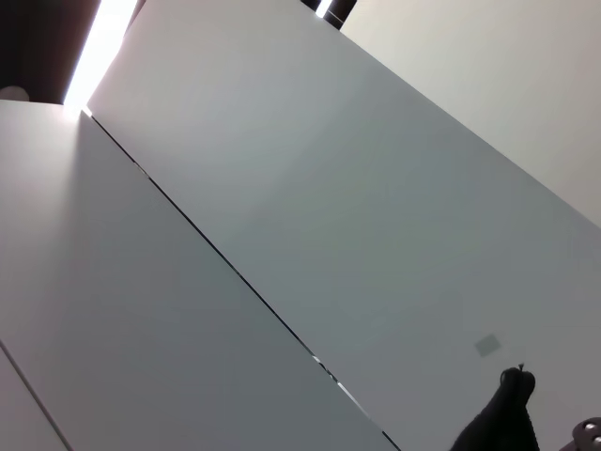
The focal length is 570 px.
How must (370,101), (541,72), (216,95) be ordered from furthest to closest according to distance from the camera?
(541,72) → (216,95) → (370,101)

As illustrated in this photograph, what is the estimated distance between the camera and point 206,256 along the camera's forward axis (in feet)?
2.914

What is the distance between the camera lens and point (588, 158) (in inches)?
51.26

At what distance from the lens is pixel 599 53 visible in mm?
1301

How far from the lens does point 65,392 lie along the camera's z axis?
57.5 centimetres

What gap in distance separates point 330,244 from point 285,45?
0.308 m

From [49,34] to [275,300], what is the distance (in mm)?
2192

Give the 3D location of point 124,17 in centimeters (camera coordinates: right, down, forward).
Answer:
(-74.3, -92.4, 252.9)

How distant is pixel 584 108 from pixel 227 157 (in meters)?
0.881

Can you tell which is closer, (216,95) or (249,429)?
(249,429)

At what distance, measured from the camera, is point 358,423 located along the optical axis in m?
0.759

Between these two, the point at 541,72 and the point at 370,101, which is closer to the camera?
the point at 370,101

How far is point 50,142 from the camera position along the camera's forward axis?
0.927 meters

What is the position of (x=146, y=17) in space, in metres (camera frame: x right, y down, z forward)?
(-0.253, -0.363, 0.992)

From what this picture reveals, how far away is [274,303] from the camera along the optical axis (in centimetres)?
85.6

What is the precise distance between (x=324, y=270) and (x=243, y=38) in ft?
1.258

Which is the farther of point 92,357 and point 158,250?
point 158,250

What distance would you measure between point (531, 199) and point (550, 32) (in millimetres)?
835

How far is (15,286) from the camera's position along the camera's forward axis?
0.652 meters

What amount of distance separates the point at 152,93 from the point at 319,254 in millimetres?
419

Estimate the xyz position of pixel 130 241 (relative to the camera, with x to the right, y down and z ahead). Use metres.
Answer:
(-0.235, 0.018, 0.822)

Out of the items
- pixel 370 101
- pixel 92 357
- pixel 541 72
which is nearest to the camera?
pixel 92 357

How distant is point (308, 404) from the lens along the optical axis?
0.738 m
